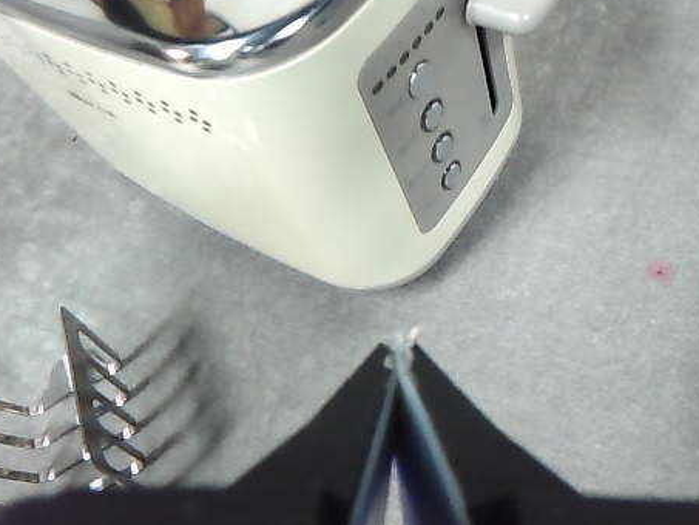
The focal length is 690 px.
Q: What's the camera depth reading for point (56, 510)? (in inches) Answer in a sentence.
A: The depth is 2.3 inches.
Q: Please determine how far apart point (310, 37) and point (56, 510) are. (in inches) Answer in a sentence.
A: The distance is about 6.8 inches.
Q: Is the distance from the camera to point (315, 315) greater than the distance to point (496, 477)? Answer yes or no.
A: Yes.
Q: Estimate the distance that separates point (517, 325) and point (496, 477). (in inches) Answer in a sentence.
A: It's about 10.1 inches.
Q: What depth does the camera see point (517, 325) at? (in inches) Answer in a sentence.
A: It's 13.0 inches away.
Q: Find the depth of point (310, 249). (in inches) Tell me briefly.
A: 12.3 inches from the camera.
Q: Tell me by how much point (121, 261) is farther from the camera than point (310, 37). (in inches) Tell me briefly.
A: Approximately 8.5 inches.
